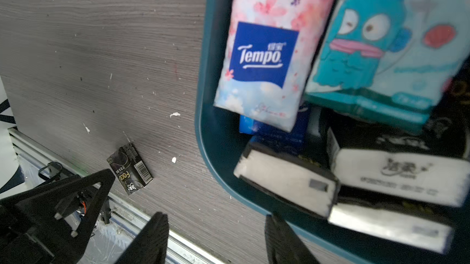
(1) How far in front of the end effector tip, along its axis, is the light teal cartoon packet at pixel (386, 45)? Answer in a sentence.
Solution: The light teal cartoon packet at pixel (386, 45) lies ahead of the gripper tips, along the gripper axis, by 1.9 cm.
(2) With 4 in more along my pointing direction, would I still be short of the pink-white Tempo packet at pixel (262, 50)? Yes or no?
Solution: no
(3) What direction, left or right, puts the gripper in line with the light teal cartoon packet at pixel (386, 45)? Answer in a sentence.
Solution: In this image, the light teal cartoon packet at pixel (386, 45) sits on the gripper's right.
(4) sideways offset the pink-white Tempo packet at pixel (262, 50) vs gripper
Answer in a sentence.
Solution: Relative to the jaws, the side-to-side position of the pink-white Tempo packet at pixel (262, 50) is 2.2 cm to the right.
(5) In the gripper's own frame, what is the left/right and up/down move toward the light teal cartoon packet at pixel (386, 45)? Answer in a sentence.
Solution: Aligning the claw with the light teal cartoon packet at pixel (386, 45) in gripper coordinates takes 6.9 cm to the right and 7.8 cm up.
